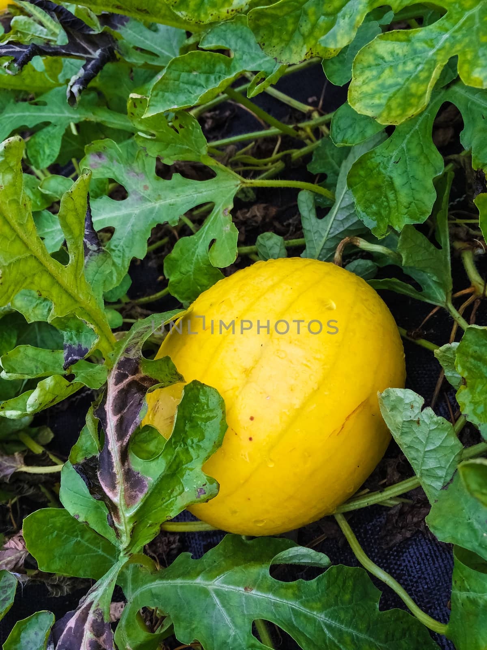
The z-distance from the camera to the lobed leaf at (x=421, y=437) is sixty-four centimetres.
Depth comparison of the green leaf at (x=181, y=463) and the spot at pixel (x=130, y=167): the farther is the spot at pixel (x=130, y=167).
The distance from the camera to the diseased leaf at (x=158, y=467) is sixty-six centimetres.
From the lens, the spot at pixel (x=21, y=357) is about seventy centimetres away.
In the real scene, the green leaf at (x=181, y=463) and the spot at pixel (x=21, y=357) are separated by sixteen centimetres, point to point.
